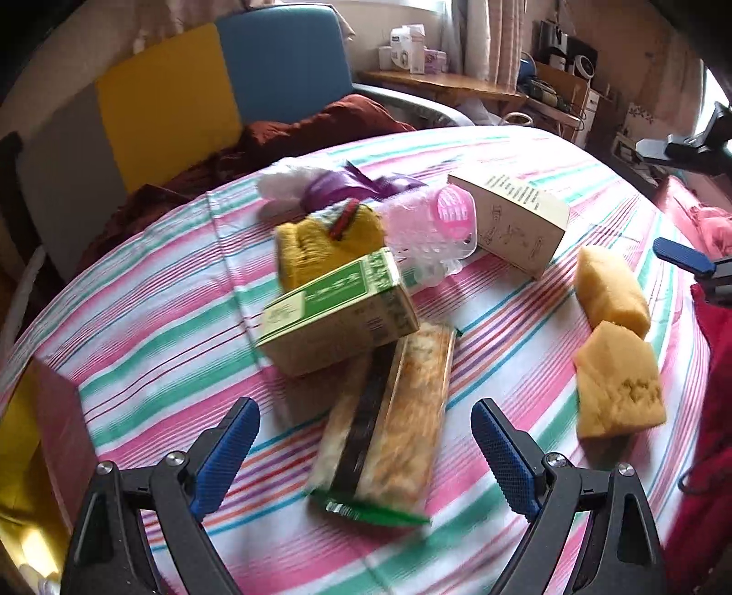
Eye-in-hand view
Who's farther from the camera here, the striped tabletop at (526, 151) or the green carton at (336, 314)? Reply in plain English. Looks like the striped tabletop.
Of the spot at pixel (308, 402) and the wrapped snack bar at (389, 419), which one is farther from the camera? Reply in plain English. The spot at pixel (308, 402) is more distant.
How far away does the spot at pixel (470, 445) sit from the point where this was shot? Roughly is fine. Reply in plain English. Approximately 12 cm.
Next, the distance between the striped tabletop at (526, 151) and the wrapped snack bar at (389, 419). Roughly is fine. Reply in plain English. About 48 cm.
